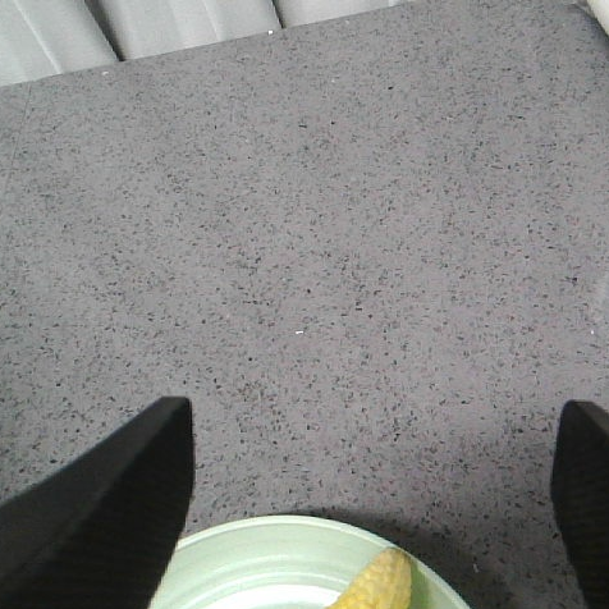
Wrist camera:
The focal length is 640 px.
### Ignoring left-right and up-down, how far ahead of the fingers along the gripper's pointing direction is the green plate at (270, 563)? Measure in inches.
3.7in

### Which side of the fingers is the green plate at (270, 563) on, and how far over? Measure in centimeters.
left by 4.2cm

